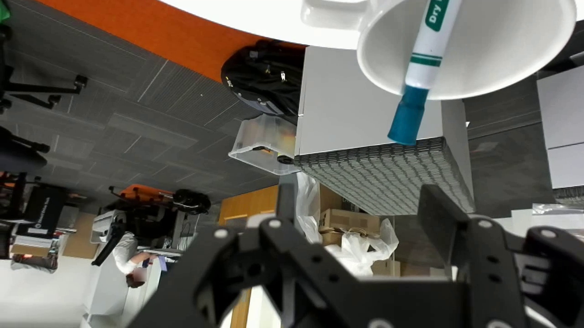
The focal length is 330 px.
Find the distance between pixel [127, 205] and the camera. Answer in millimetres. 5174 mm
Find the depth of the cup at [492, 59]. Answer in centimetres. 18.5 cm
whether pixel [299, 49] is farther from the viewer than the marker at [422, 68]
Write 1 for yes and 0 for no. 1
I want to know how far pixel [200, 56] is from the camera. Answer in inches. 62.4 in
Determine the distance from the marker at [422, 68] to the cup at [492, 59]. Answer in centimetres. 3.9 cm
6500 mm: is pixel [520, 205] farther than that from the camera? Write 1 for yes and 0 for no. 0
